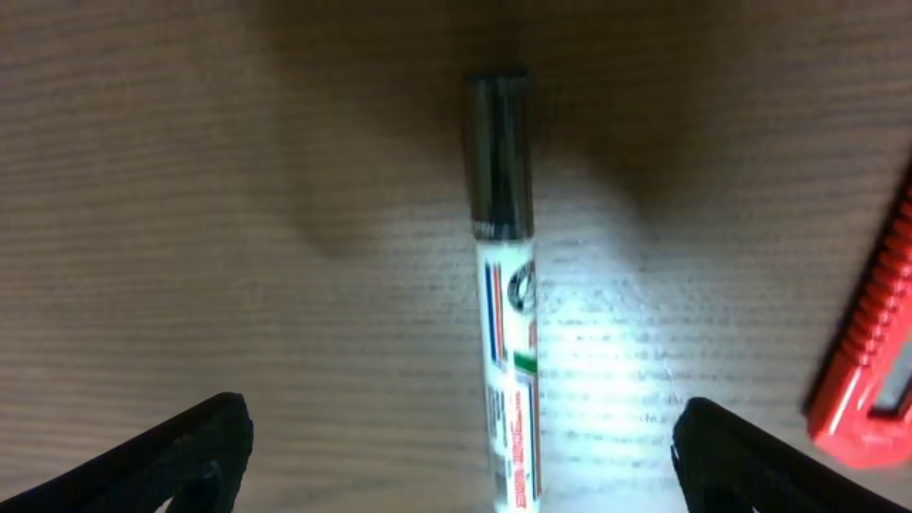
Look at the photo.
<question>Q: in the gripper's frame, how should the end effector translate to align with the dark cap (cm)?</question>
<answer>0.9 cm to the right, 4.9 cm up</answer>
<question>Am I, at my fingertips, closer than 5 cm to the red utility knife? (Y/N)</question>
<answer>N</answer>
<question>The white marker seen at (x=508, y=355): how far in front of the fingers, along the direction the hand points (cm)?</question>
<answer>2.3 cm</answer>
